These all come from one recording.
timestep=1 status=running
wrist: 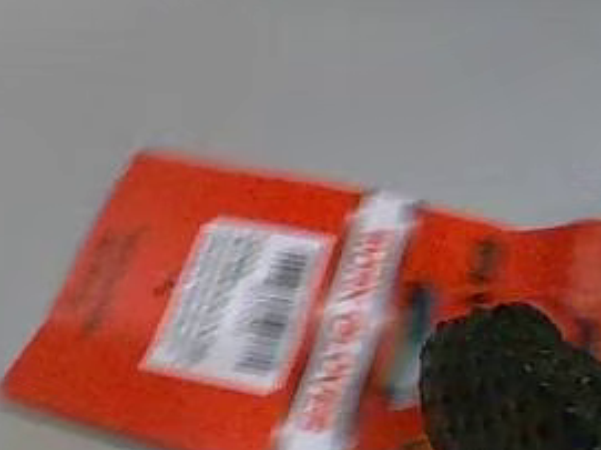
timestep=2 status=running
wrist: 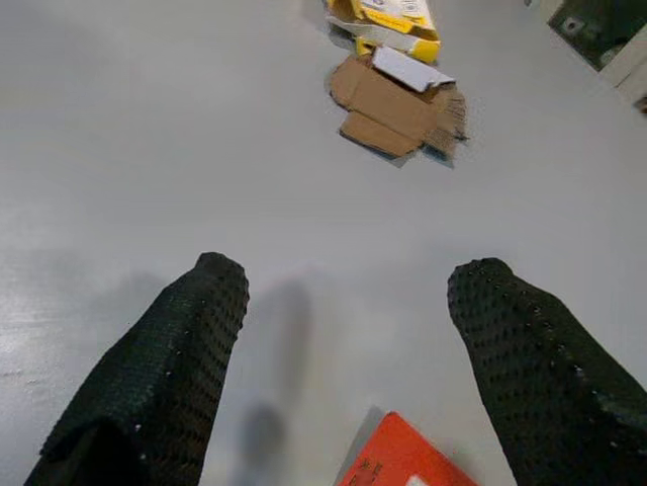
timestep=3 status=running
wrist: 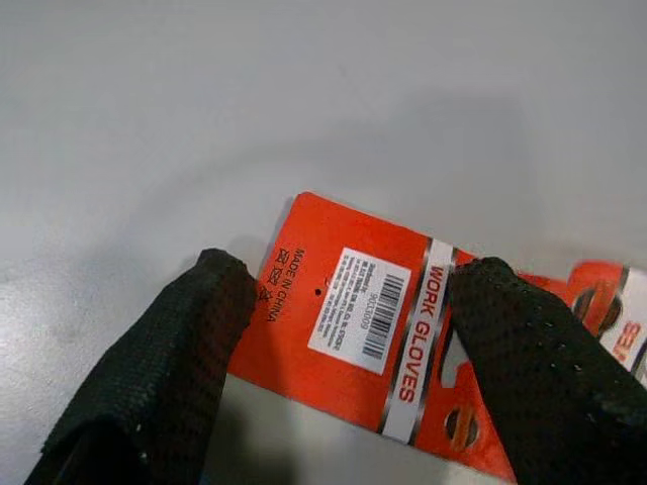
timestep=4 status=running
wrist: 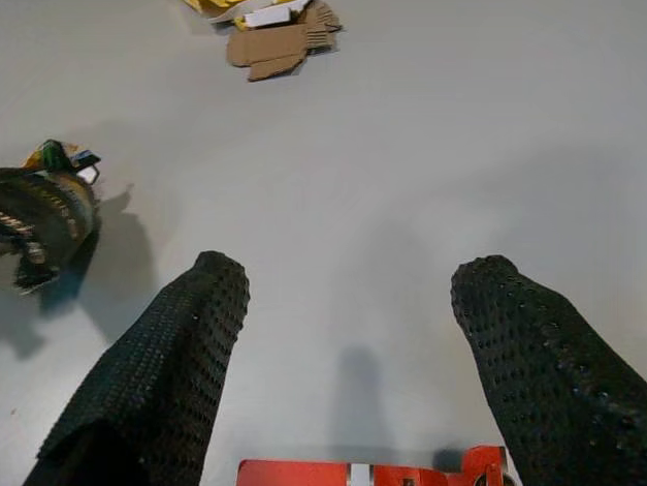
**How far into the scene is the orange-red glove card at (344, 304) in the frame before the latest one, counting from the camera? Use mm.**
About 103 mm from the camera.

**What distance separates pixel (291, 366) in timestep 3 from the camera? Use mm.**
About 97 mm.

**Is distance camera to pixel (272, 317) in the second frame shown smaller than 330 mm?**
yes

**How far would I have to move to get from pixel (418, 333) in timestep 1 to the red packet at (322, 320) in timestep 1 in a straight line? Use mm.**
About 14 mm, straight-line.

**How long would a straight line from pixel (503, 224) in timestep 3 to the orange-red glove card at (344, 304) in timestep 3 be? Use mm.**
Around 53 mm, point to point.

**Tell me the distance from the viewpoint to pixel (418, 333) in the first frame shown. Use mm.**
It's 130 mm away.

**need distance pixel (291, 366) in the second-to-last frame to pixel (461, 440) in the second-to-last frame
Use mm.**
About 43 mm apart.

